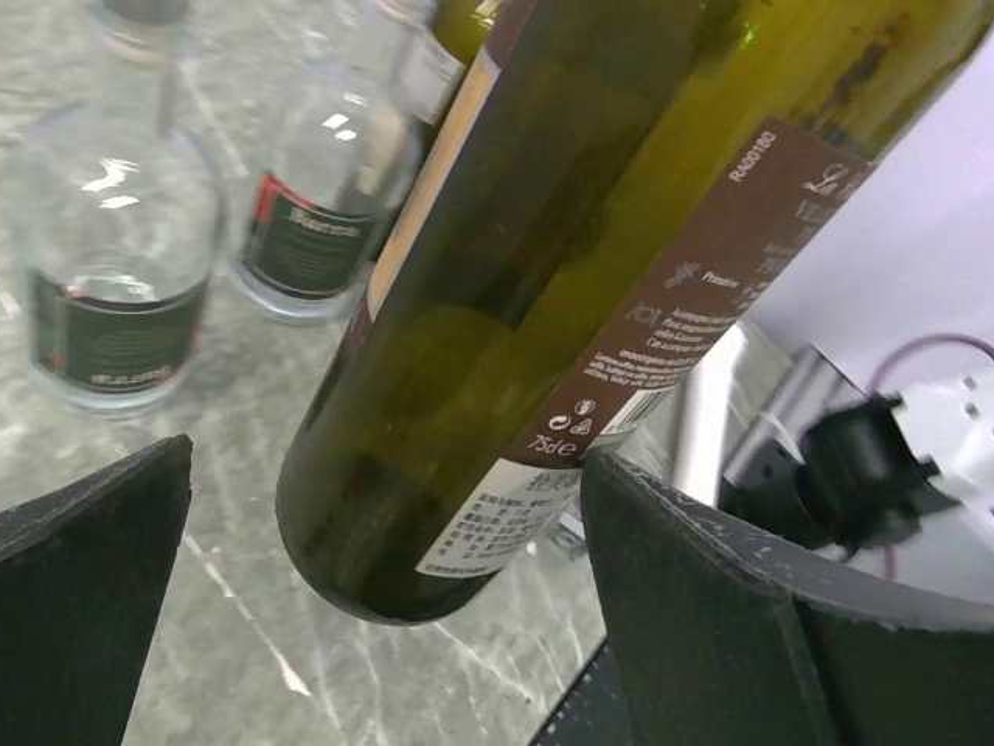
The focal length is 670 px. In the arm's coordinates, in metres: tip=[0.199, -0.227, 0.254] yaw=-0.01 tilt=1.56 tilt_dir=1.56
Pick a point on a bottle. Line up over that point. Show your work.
Bottle: pixel (671, 128)
Where the gripper would land: (357, 490)
Error right in the image: about 0.013 m
Error up in the image: about 0.014 m
Image right, in the arm's axes = (cos(yaw), sin(yaw)) = (cos(-0.01), sin(-0.01)) = (1.000, -0.010)
Image up, in the arm's axes = (-sin(yaw), cos(yaw)) = (0.010, 1.000)
Move = error right * image right + error up * image up = 0.013 * (1.000, -0.010) + 0.014 * (0.010, 1.000) = (0.013, 0.014) m
New position = tip + move = (0.199, -0.227) + (0.013, 0.014) = (0.212, -0.213) m
Distance to move = sqrt(0.013^2 + 0.014^2) = 0.019 m
Already lined up (within 0.02 m)? 0.019 < 0.02, so yes
